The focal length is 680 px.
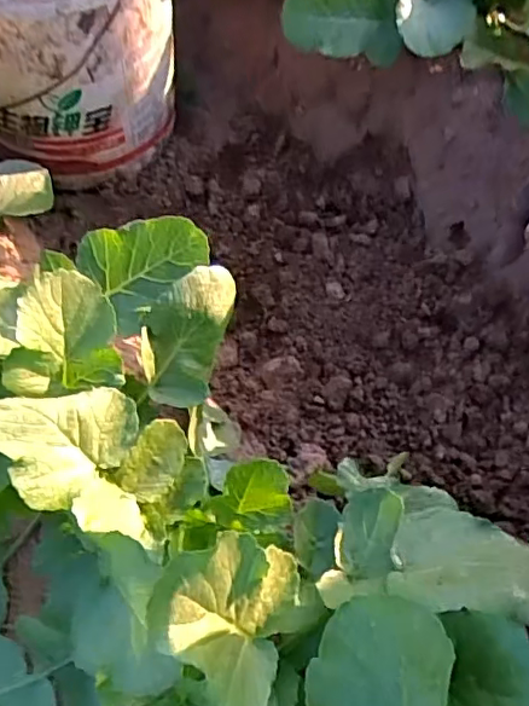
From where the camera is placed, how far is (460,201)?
0.75 meters

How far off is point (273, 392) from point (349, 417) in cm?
7.9

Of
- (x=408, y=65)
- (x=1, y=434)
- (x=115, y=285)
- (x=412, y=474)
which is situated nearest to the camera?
(x=1, y=434)

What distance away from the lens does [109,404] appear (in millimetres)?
460

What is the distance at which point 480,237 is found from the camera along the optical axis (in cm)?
76.4

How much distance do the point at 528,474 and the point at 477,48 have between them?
1.369ft

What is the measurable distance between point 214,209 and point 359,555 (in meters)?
0.47

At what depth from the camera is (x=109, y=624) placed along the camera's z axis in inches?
15.67

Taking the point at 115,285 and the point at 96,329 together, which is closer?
the point at 96,329

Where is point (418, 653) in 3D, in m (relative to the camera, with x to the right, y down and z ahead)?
(0.078, 0.151, 0.336)

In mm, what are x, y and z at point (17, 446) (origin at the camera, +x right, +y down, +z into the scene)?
(-152, 58, 413)

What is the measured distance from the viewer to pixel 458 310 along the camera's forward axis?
72.8cm

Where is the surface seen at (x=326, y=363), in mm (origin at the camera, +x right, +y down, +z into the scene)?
(63, 11, 694)

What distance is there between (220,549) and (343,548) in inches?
4.71

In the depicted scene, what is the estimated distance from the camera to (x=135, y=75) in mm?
695

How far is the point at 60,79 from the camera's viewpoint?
0.65 meters

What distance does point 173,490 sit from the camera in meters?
0.47

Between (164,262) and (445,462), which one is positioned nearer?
(164,262)

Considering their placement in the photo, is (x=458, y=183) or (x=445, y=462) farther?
(x=458, y=183)

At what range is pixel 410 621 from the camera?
0.34 m

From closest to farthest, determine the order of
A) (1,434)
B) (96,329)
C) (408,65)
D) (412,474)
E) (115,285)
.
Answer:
(1,434)
(96,329)
(115,285)
(412,474)
(408,65)

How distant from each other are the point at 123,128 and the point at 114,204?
0.281 feet

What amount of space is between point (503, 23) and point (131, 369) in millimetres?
534
